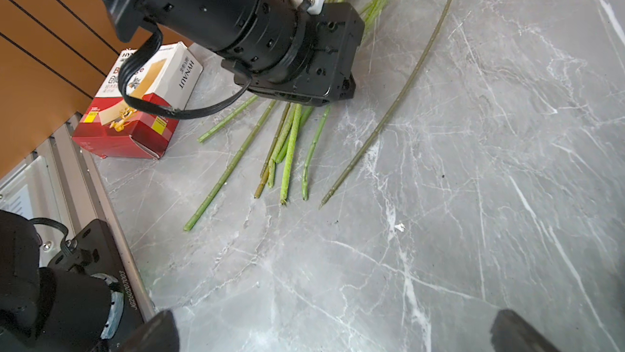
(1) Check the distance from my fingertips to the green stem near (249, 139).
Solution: I estimate 26.9 cm.
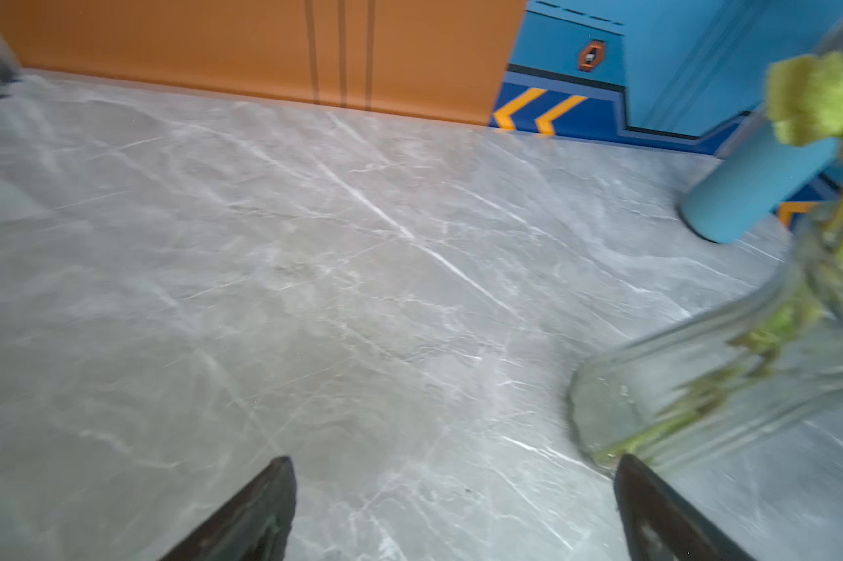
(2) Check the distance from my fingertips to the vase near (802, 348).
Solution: I estimate 17.7 cm.
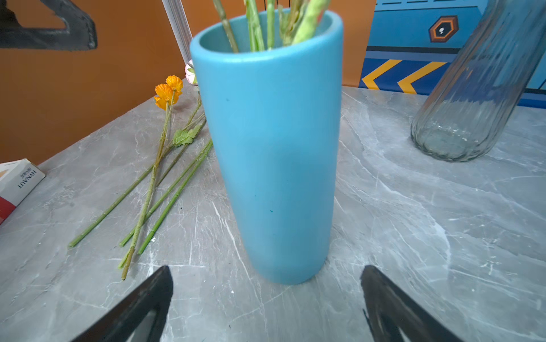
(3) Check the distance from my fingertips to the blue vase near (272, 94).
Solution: I estimate 7.9 cm.
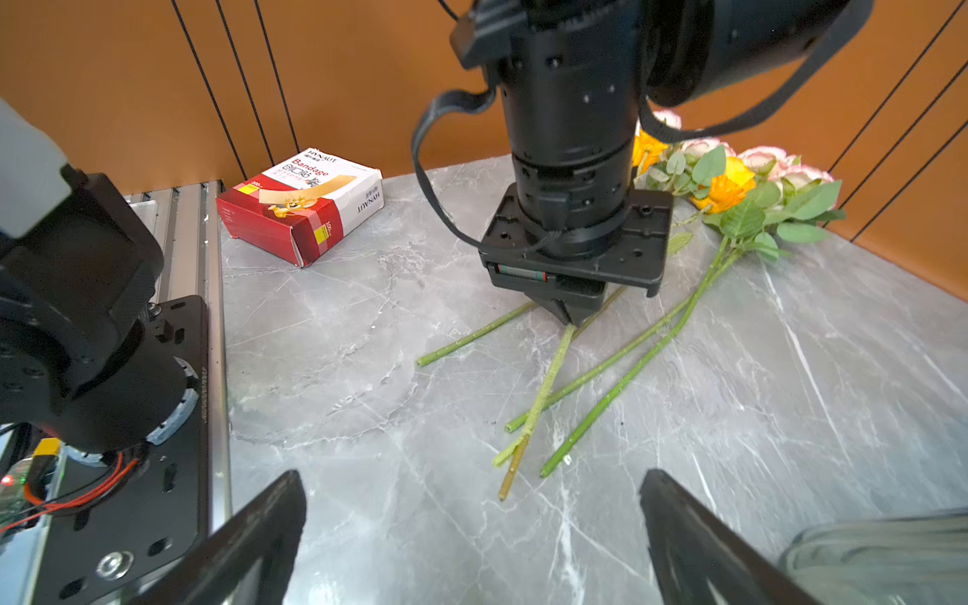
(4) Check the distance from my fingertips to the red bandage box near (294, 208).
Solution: I estimate 32.3 cm.
